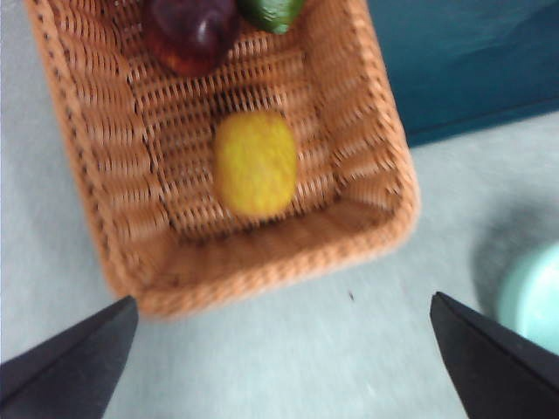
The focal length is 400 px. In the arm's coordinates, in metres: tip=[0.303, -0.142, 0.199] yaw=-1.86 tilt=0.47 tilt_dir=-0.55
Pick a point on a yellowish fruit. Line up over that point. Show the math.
Yellowish fruit: pixel (255, 163)
Going straight down, the gripper lands at: (264, 278)
Gap right in the image ≈ -0.004 m
Gap up in the image ≈ 0.071 m
Image right, in the arm's axes = (cos(yaw), sin(yaw)) = (cos(-1.86), sin(-1.86)) = (-0.285, -0.958)
Image up, in the arm's axes = (-sin(yaw), cos(yaw)) = (0.958, -0.285)
Move = gap right * image right + gap up * image up = -0.004 * (-0.285, -0.958) + 0.071 * (0.958, -0.285) = (0.069, -0.016) m
New position = tip + move = (0.303, -0.142) + (0.069, -0.016) = (0.372, -0.158) m
Distance to move = sqrt(0.069^2 + (-0.016)^2) = 0.071 m
Lined up already (within 0.02 m)? 0.071 >= 0.02, so no
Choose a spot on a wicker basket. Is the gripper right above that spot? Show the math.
Wicker basket: pixel (113, 174)
Going straight down, the gripper lands at: (264, 278)
Gap right in the image ≈ -0.090 m
Gap up in the image ≈ 0.064 m
Image right, in the arm's axes = (cos(yaw), sin(yaw)) = (cos(-1.86), sin(-1.86)) = (-0.285, -0.958)
Image up, in the arm's axes = (-sin(yaw), cos(yaw)) = (0.958, -0.285)
Move = gap right * image right + gap up * image up = -0.090 * (-0.285, -0.958) + 0.064 * (0.958, -0.285) = (0.087, 0.068) m
New position = tip + move = (0.303, -0.142) + (0.087, 0.068) = (0.390, -0.074) m
Distance to move = sqrt(0.087^2 + 0.068^2) = 0.110 m
Lined up (within 0.02 m)? 0.110 >= 0.02, so no
